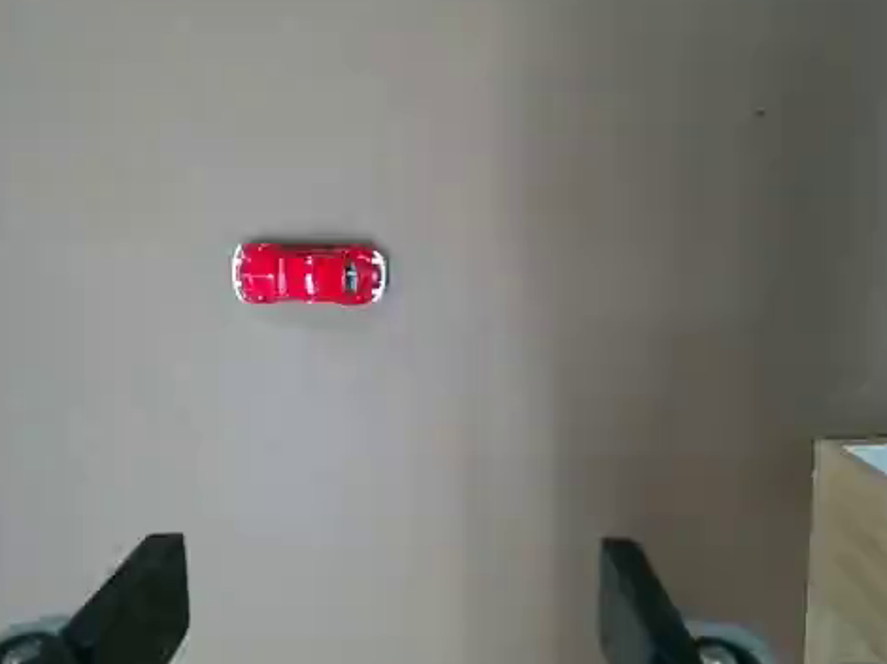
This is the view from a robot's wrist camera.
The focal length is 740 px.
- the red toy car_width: 4.0 centimeters.
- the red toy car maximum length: 11.7 centimeters.
